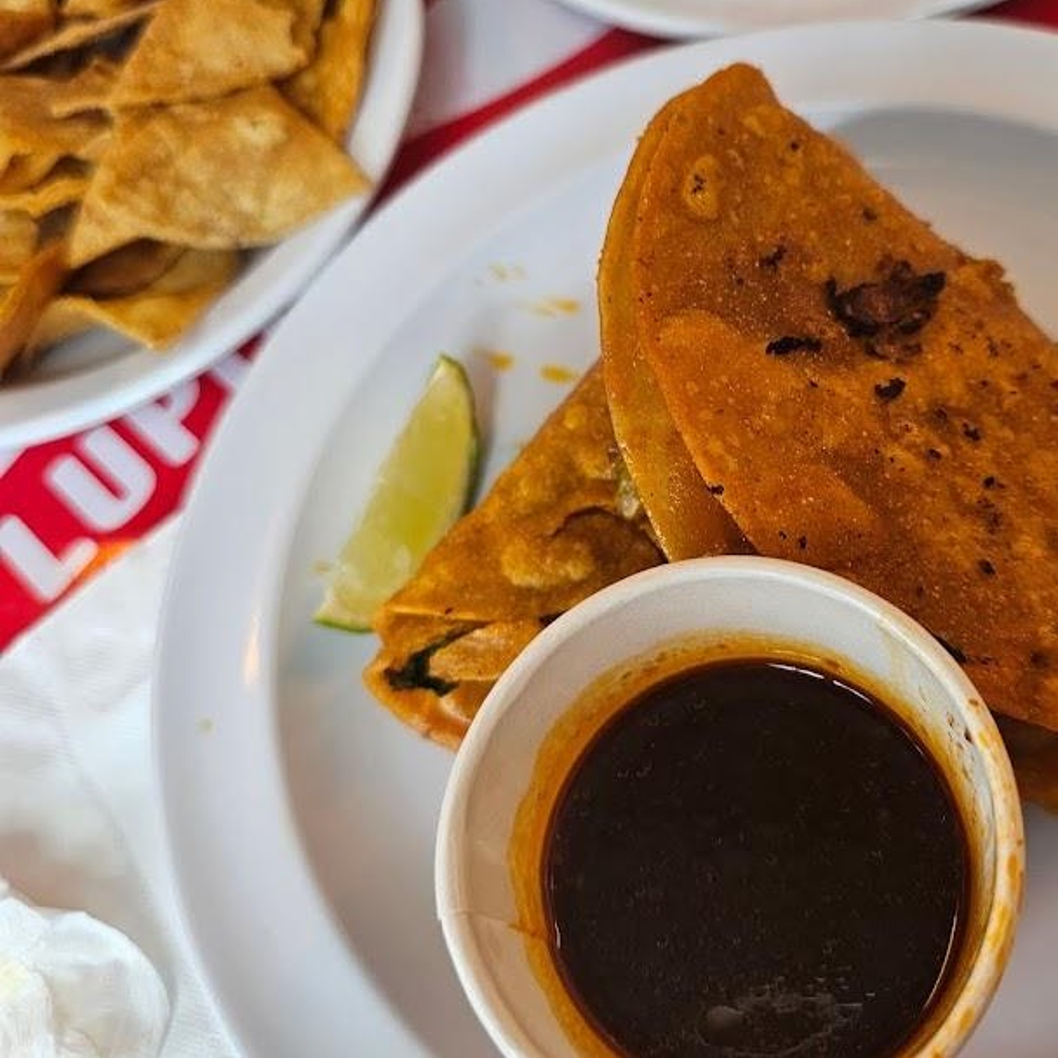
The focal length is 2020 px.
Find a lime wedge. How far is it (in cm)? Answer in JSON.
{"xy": [406, 500], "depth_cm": 36.2}
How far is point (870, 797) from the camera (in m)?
0.30
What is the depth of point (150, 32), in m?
0.40
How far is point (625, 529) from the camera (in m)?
0.34
